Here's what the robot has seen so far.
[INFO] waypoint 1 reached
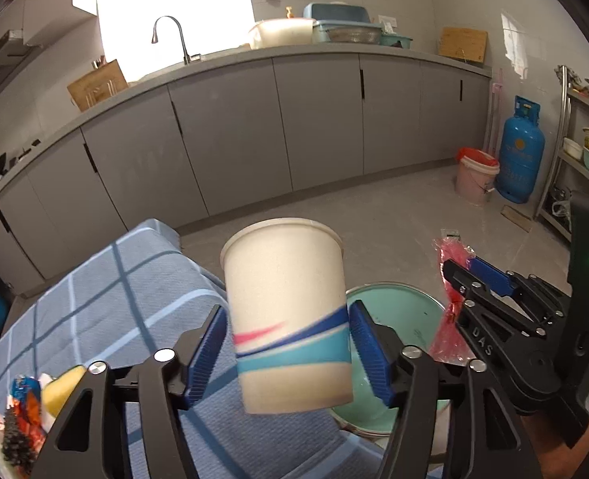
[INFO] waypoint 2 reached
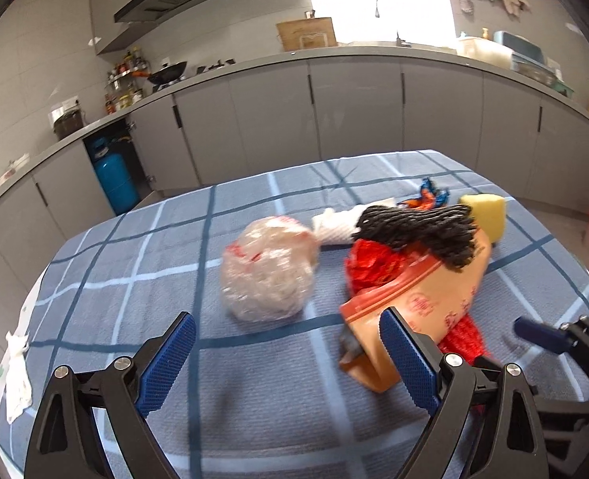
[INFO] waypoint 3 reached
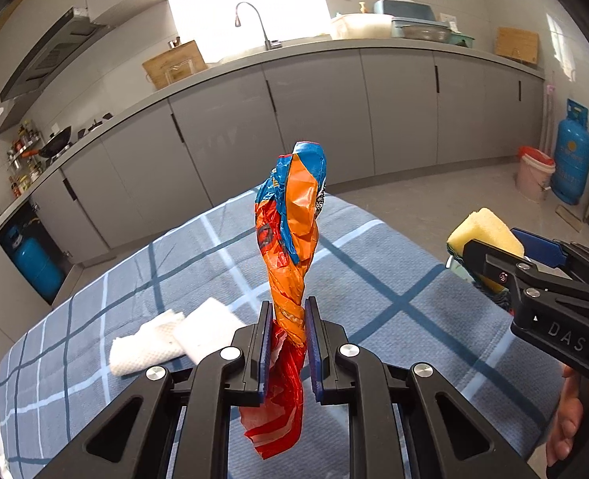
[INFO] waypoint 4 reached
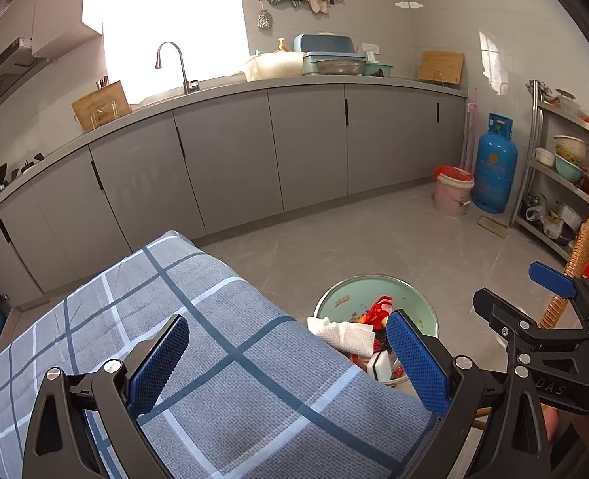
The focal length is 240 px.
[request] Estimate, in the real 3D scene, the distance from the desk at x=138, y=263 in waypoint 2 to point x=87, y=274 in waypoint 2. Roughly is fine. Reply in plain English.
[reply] The segment joining the desk at x=138, y=263 in waypoint 2 and point x=87, y=274 in waypoint 2 has a length of 4 in.
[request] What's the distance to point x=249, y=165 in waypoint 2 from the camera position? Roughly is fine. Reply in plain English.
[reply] Seen from the camera, point x=249, y=165 in waypoint 2 lies at a depth of 53 in.
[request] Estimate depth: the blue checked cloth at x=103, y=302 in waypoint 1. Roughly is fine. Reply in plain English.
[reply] The range from the camera to the blue checked cloth at x=103, y=302 in waypoint 1 is 9 in.
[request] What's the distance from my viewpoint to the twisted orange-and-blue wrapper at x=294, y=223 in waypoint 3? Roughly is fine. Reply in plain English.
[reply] The twisted orange-and-blue wrapper at x=294, y=223 in waypoint 3 sits 5 in from the camera.
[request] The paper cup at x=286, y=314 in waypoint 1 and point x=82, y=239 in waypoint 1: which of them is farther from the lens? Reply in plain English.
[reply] Given the paper cup at x=286, y=314 in waypoint 1 and point x=82, y=239 in waypoint 1, the farther one from the lens is point x=82, y=239 in waypoint 1.
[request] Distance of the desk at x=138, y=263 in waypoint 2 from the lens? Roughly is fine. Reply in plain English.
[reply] In camera coordinates, the desk at x=138, y=263 in waypoint 2 has a depth of 11 in.
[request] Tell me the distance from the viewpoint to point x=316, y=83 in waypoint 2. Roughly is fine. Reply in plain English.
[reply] The depth of point x=316, y=83 in waypoint 2 is 38 in.
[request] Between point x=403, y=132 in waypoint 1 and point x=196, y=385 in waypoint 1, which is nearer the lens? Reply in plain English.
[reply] For point x=196, y=385 in waypoint 1 versus point x=403, y=132 in waypoint 1, closer to the camera is point x=196, y=385 in waypoint 1.
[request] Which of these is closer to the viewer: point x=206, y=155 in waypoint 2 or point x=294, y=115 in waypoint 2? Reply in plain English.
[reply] Between point x=206, y=155 in waypoint 2 and point x=294, y=115 in waypoint 2, the one more in the foreground is point x=294, y=115 in waypoint 2.
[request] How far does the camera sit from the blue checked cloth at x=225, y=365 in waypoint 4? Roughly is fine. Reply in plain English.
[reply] The z-distance from the camera to the blue checked cloth at x=225, y=365 in waypoint 4 is 9 in.
